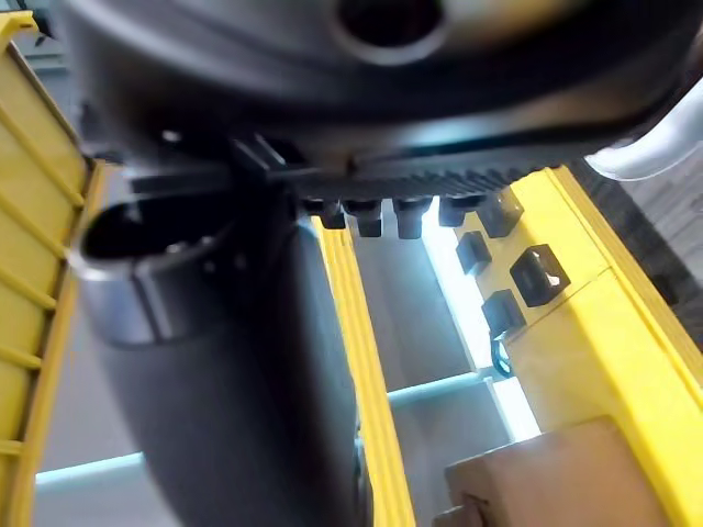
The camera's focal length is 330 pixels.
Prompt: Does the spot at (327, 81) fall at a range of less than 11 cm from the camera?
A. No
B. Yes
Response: B

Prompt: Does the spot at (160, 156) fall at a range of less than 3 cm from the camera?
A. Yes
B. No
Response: B

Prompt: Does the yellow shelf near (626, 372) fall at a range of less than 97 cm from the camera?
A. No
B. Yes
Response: B

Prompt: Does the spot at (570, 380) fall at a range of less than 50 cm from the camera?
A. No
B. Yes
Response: A

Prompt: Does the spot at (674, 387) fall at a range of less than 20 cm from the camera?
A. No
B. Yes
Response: A

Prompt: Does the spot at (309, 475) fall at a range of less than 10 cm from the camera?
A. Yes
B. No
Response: A

